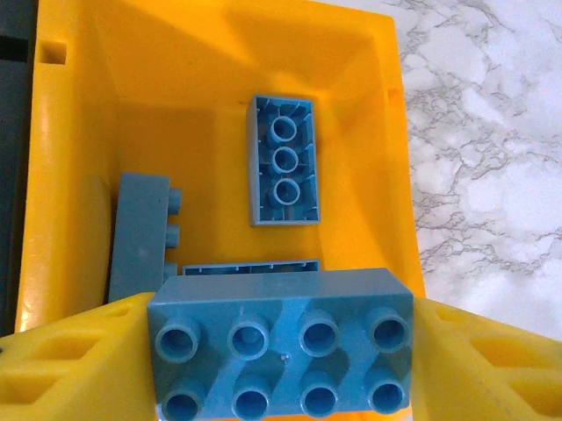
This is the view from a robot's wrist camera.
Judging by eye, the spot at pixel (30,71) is 94 mm from the camera.
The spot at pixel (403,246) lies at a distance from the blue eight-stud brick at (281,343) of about 63 mm.
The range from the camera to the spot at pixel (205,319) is 78 mm.
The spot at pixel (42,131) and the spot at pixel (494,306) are 258 mm apart.
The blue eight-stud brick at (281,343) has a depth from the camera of 80 mm.
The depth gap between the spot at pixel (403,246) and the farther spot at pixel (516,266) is 113 mm.
